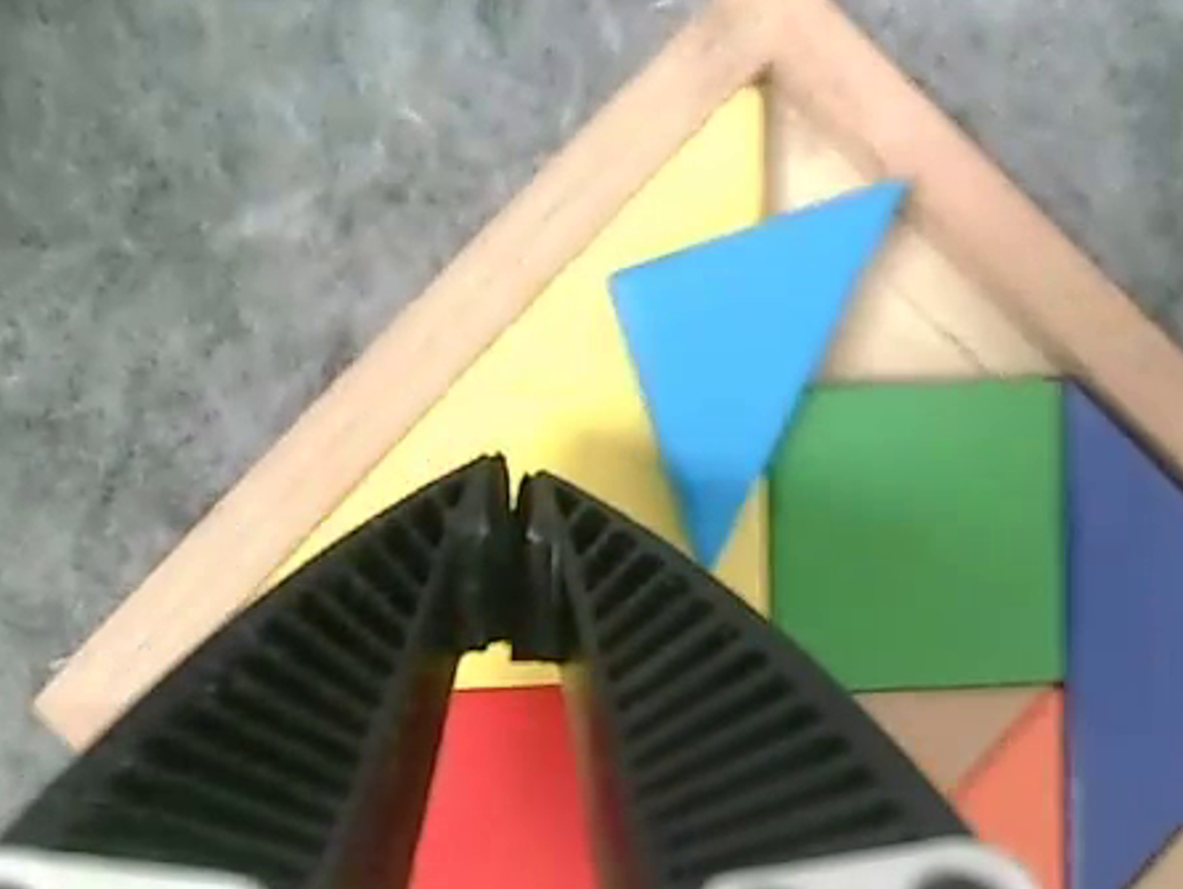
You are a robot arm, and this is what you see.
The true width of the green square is 3.6 cm.
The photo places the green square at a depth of 14.7 cm.
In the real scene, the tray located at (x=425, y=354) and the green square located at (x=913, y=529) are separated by 6.3 cm, point to point.
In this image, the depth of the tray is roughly 14.2 cm.
